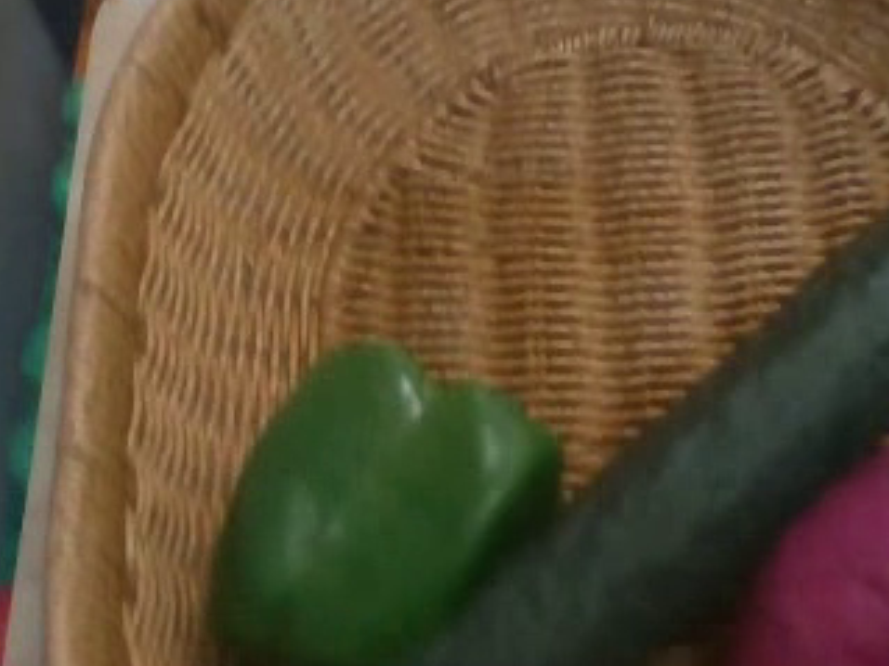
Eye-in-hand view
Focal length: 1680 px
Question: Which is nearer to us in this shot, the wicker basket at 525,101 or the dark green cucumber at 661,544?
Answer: the dark green cucumber

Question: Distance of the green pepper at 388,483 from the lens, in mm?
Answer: around 366 millimetres

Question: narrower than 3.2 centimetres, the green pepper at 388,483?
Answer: nope

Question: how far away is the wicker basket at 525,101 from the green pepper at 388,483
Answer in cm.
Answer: around 17.0 centimetres

